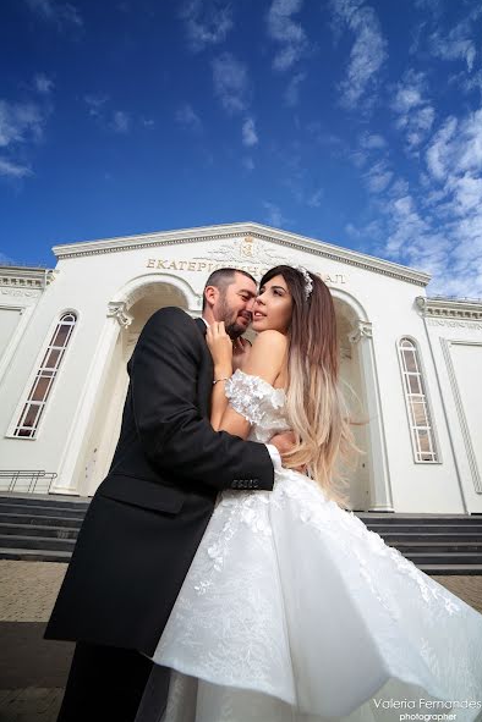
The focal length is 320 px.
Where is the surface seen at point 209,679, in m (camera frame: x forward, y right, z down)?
(0.75, -0.07, 0.75)

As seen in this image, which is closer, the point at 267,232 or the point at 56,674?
the point at 56,674

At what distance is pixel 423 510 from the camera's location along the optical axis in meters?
8.81

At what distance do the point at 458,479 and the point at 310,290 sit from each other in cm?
1018

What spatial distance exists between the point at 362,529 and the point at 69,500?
7.97m

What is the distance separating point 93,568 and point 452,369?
12.2 meters

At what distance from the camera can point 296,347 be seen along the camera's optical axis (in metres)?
1.55

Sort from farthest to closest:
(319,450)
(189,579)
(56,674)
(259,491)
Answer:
(56,674) → (319,450) → (259,491) → (189,579)

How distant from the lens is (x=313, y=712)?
77 centimetres

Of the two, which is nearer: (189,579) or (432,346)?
(189,579)

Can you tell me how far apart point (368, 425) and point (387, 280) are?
5.89 metres

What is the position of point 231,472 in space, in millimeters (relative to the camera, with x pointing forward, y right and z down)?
(1069, -30, 373)

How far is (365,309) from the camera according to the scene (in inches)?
456

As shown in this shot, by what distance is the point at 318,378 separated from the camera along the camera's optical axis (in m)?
1.47

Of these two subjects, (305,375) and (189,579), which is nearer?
(189,579)

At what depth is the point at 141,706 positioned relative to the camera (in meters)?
0.96

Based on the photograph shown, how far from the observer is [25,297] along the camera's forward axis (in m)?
11.2

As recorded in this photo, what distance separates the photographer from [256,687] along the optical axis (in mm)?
723

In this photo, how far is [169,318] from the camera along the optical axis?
1.30m

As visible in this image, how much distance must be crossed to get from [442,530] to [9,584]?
740cm

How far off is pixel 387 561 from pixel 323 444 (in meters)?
0.49

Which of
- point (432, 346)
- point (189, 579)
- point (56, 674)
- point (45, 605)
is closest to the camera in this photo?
point (189, 579)

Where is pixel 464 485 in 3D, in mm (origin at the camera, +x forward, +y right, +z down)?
(9016, 6365, 3537)
